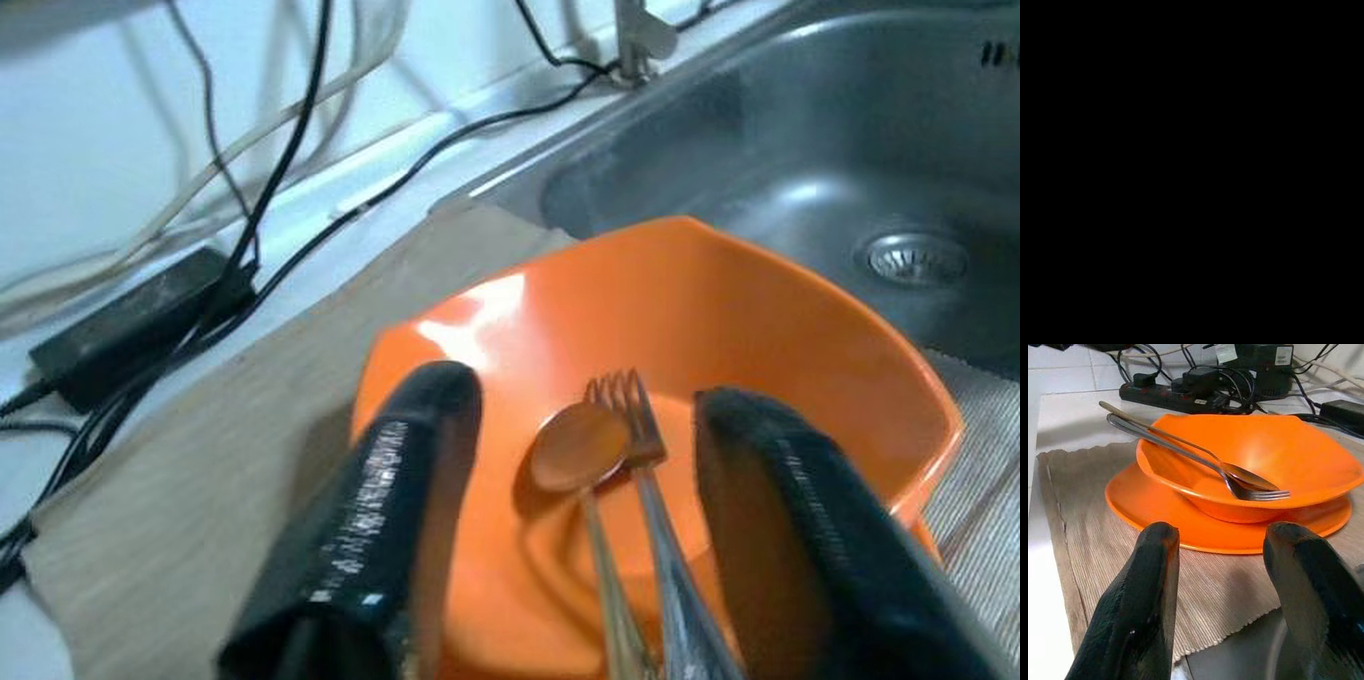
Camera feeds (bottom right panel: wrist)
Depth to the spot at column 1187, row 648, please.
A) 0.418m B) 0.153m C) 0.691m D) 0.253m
B
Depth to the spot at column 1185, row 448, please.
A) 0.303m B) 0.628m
A
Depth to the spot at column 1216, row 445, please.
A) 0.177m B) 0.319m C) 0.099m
B
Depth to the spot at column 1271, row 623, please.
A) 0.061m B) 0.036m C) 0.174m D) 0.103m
C
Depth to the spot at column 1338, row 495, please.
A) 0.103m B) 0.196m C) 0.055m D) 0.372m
B
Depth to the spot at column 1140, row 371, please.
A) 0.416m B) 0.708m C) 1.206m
B
